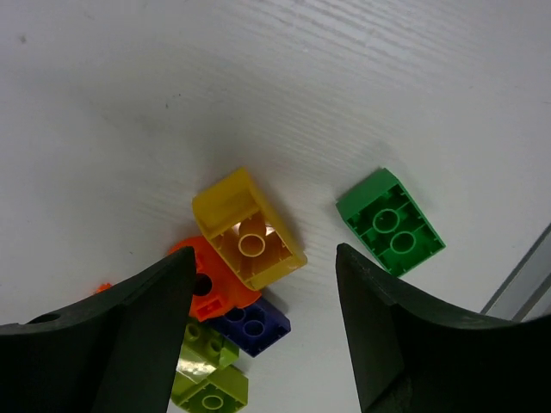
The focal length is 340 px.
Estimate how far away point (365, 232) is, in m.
0.166
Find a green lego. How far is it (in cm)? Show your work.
Pixel: (380, 211)
Opposite edges: (359, 183), (417, 264)
Apparent size = √((417 - 359)² + (264 - 183)²) = 100 px
Physical size ≈ 5.1 cm
Depth = focal length × physical size / apparent size = 340 × 5.1 / 100 = 17.3 cm
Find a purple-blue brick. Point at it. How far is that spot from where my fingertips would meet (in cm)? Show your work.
Where the fingertips would meet: pixel (265, 253), depth ≈ 14.9 cm
Purple-blue brick: pixel (256, 326), depth ≈ 20.2 cm
Ahead = object depth - fingertip depth = 20.2 - 14.9 = 5.3 cm
Right of the fingertips ≈ -0.7 cm
Down from the fingertips ≈ 5.1 cm
Straight-line distance = √(ahead² + right² + down²) = √(5.3² + (-0.7)² + 5.1²) = 7.4 cm
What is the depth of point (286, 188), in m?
0.177
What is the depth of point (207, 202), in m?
0.166
